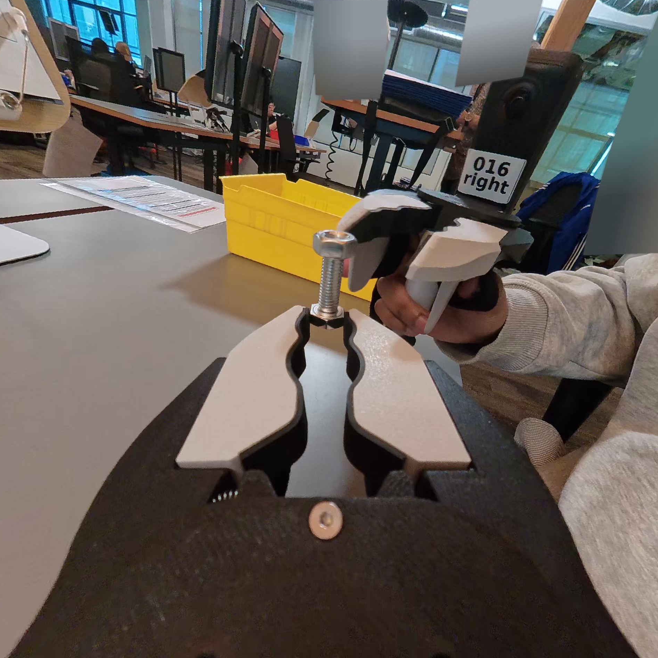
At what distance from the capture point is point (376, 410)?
75 millimetres

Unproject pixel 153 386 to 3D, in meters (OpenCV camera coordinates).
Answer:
(-0.130, 0.043, 0.210)

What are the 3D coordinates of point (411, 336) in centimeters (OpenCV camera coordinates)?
(7.0, 0.6, 23.7)

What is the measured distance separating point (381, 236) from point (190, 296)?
9.64 inches

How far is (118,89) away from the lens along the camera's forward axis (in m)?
2.785

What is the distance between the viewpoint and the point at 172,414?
0.245 feet

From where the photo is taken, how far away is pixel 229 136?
8.019 feet

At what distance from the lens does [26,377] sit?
0.633 feet

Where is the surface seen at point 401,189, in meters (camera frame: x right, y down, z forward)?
(0.659, -1.253, 2.524)

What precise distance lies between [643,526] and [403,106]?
175.7cm

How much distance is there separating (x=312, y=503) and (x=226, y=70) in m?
1.282

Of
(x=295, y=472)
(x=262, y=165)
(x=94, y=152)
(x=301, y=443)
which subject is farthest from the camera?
(x=94, y=152)

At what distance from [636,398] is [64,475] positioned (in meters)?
0.403

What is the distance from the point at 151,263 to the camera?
14.04 inches

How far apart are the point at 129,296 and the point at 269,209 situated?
193 millimetres

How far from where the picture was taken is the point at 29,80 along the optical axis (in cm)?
26.0

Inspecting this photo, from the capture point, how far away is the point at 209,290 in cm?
33.8

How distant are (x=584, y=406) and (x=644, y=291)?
18.1 cm

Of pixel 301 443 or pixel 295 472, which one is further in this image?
pixel 295 472

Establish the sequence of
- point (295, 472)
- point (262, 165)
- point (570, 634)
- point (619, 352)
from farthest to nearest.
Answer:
point (262, 165) > point (619, 352) > point (295, 472) > point (570, 634)

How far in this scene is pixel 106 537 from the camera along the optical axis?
52 millimetres

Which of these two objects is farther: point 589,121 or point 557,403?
point 589,121

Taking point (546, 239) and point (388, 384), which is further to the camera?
point (546, 239)
